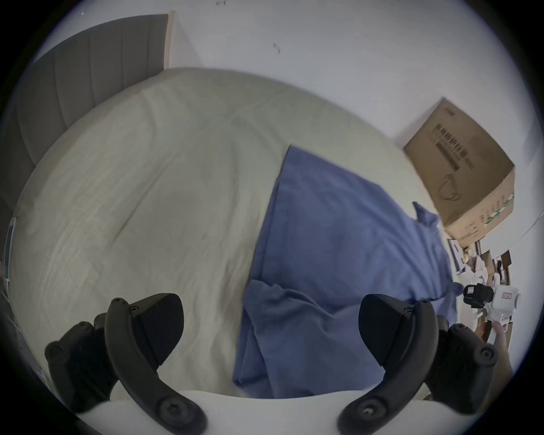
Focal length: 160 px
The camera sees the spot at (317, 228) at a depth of 20.4 centimetres.
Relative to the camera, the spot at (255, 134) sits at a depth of 26.9 centimetres.
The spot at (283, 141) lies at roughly 28.3 centimetres from the camera.
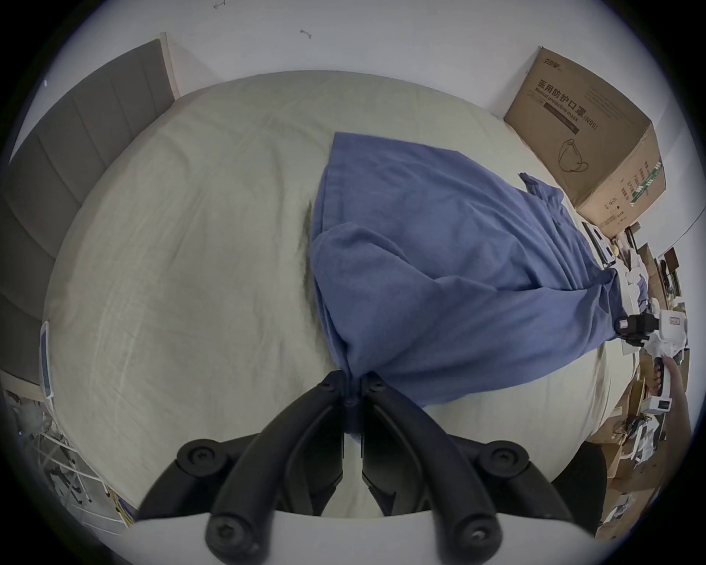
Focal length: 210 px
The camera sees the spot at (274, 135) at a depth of 26.5 centimetres.
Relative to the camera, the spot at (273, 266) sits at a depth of 18.2 centimetres.
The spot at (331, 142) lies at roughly 26.5 centimetres from the camera.
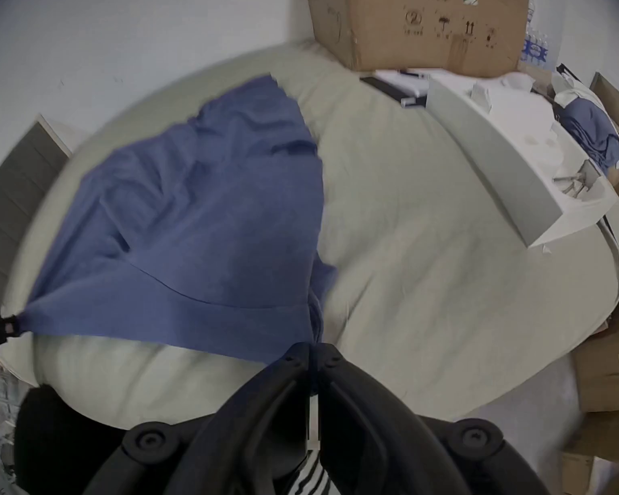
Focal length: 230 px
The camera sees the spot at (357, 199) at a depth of 22.3 centimetres.
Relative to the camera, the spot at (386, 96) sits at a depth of 32.8 centimetres.
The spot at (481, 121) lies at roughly 19.0 centimetres from the camera.
